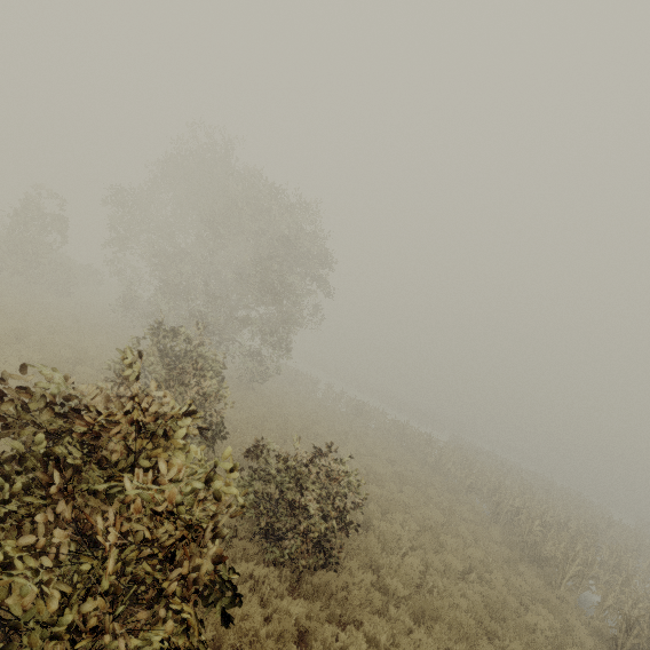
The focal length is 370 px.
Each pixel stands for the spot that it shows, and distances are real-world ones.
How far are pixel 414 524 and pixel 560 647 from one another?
4.57 metres

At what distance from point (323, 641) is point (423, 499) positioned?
1090cm

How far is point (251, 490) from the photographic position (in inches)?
290

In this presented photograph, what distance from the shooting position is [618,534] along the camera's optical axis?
23567 mm

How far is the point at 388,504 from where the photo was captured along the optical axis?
12.8m

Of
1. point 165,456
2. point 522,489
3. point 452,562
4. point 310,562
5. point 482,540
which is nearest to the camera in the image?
point 165,456

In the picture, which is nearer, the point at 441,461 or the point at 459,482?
the point at 459,482

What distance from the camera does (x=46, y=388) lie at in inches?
152

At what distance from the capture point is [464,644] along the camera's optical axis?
7.40 meters

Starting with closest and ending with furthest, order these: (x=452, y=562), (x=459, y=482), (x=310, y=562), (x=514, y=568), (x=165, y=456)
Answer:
(x=165, y=456) → (x=310, y=562) → (x=452, y=562) → (x=514, y=568) → (x=459, y=482)

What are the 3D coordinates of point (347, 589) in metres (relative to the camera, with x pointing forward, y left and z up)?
(7.67, -0.46, -5.57)

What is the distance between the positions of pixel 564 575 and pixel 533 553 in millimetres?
2442

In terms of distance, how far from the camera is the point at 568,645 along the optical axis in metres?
9.05

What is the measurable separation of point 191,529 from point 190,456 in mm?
871

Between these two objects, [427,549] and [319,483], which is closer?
[319,483]

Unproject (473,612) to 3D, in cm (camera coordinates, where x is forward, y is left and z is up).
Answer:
(901, -364, -710)

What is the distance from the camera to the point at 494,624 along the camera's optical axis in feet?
28.9

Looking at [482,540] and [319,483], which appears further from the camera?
[482,540]

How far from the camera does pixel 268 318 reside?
76.5 feet

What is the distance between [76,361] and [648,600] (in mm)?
23999

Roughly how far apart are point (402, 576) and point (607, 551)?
1440cm

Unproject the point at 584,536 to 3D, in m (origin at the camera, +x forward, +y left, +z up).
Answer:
(17.32, -12.24, -10.00)

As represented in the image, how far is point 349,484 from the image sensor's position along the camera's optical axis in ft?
28.6
